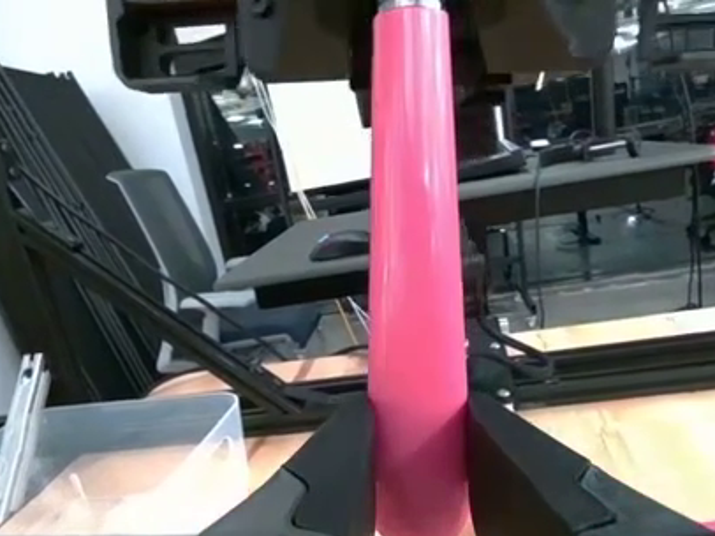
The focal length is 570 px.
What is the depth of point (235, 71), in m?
0.167
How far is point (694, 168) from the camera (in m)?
0.821
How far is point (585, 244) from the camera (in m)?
3.907
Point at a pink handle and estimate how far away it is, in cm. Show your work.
Position in the image: (418, 355)
Opposite edges: (370, 279), (460, 279)
Size in pixels = 460 - 370 = 90 px
Actual size ~ 1.6 cm
Depth = focal length * actual size / size in pixels = 570 * 1.6 / 90 = 10.1 cm
